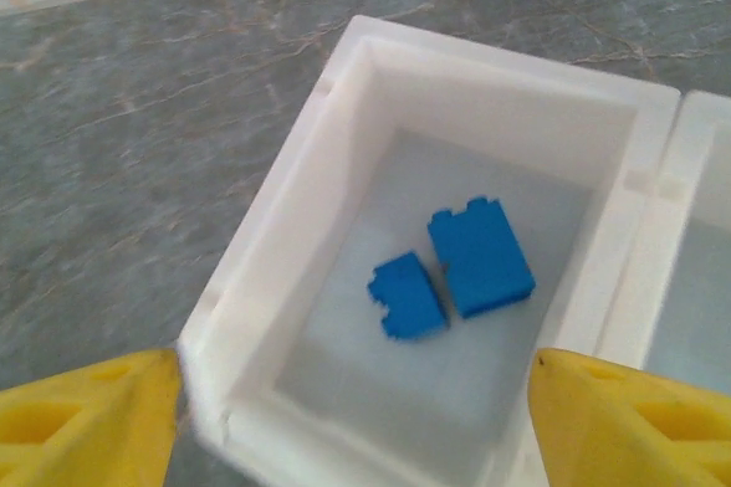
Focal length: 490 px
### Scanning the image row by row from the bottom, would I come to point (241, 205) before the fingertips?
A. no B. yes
A

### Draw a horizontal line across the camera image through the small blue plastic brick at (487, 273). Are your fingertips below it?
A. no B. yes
B

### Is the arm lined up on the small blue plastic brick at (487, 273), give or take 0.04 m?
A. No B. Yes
A

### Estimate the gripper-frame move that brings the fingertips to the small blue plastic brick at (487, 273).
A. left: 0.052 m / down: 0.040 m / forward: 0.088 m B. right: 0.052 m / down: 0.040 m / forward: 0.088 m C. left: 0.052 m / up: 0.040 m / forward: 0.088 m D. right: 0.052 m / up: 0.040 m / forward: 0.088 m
B

